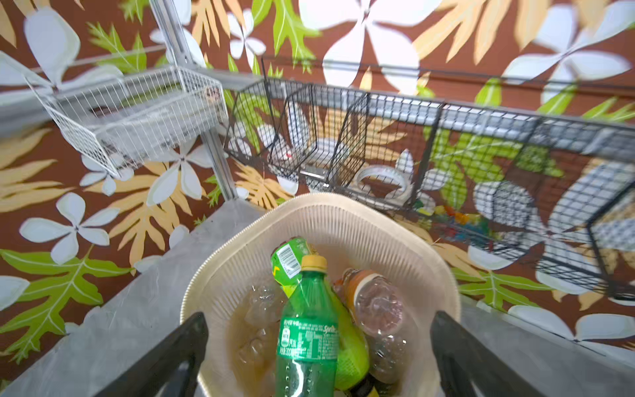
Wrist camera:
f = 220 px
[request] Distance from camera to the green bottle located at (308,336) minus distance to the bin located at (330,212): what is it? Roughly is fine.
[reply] -6 in
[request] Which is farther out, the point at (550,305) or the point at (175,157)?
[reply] the point at (175,157)
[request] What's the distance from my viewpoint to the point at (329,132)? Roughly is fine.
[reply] 19 in
